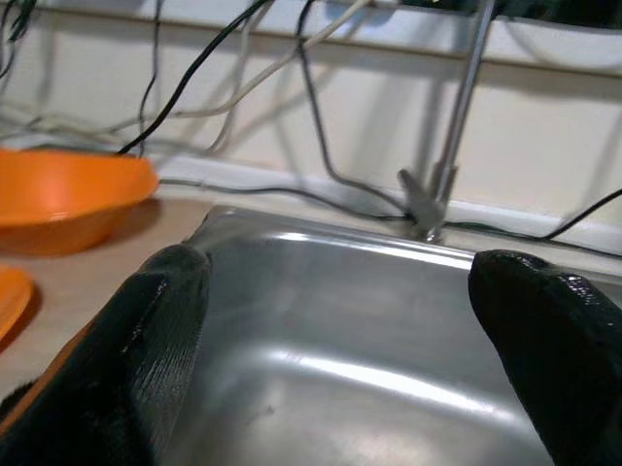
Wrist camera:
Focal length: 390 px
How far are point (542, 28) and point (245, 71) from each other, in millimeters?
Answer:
319 mm.
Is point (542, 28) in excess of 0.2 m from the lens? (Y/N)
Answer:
Y.
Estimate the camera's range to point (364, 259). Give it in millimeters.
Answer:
421 mm.
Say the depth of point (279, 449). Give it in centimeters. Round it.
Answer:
37 cm.
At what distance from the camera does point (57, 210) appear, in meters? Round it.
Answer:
0.39 m.
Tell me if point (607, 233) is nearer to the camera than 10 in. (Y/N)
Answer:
N.
